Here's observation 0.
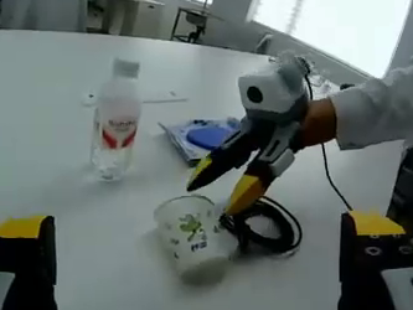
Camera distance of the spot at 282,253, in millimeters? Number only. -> 349
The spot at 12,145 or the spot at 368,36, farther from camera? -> spot at 368,36
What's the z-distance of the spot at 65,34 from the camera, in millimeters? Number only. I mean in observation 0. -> 843
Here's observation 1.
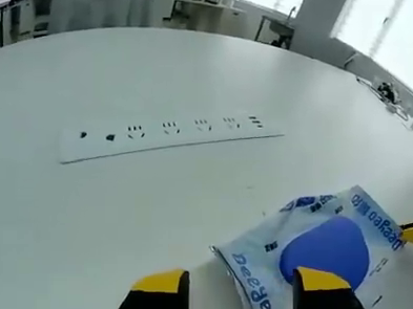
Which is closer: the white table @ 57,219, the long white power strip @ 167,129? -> white table
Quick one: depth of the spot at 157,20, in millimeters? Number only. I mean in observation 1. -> 2413
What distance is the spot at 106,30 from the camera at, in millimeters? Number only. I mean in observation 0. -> 3767
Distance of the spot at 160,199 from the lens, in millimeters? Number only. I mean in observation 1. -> 186
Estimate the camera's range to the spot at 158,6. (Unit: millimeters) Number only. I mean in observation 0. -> 3155
